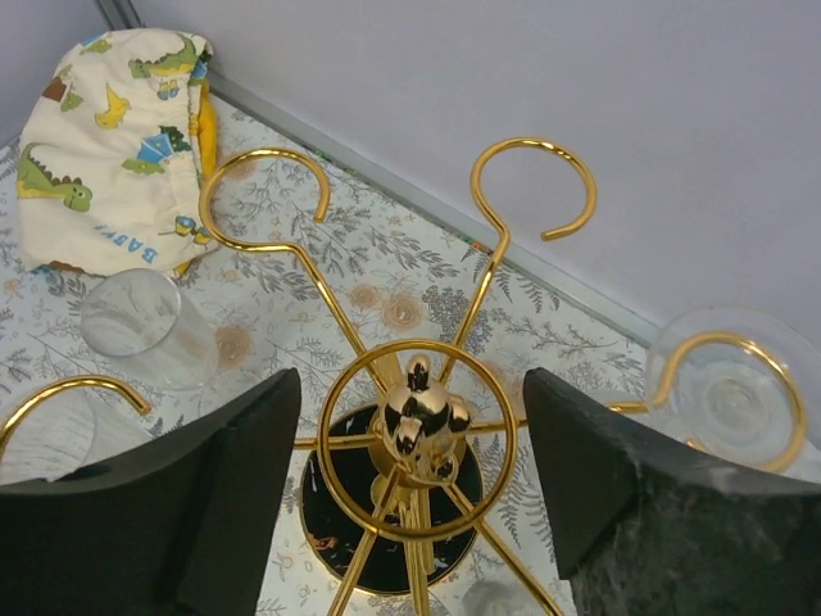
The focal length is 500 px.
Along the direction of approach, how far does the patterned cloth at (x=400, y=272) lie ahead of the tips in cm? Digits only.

28.8

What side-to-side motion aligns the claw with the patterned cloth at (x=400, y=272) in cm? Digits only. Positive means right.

-1.5

